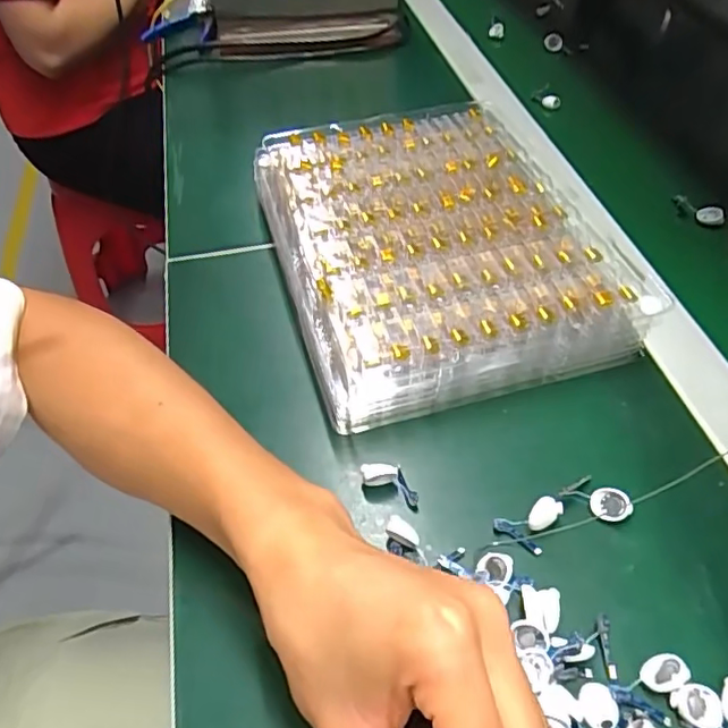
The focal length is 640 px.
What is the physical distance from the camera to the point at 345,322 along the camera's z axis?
37.2cm

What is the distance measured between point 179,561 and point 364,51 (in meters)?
0.62

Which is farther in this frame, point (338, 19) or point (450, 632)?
point (338, 19)

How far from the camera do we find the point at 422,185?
459mm

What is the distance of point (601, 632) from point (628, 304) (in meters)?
0.19

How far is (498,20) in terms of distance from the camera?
2.392 feet

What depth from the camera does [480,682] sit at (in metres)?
0.19

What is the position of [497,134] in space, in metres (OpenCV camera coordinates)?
(0.105, -0.181, 0.505)

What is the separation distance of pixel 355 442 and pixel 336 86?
0.52m

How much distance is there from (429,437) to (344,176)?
0.21m

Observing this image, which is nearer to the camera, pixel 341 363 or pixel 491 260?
pixel 341 363

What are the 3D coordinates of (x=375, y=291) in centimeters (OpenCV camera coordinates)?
(0.7, -4.3, 38.7)

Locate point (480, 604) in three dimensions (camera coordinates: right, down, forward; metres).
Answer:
(0.037, 0.077, 0.205)

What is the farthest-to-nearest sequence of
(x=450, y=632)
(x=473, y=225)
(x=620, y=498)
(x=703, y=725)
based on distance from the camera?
(x=473, y=225), (x=620, y=498), (x=703, y=725), (x=450, y=632)

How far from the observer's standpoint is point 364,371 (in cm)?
35.3

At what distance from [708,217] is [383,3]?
44.6cm

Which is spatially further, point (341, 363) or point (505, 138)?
point (505, 138)

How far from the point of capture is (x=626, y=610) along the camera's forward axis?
0.30 m

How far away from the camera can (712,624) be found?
0.989 feet

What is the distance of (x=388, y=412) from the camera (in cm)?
36.0

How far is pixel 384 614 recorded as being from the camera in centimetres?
20.7

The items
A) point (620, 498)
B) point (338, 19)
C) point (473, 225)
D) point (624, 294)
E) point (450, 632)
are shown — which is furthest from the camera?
point (338, 19)

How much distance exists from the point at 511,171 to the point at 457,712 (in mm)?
390
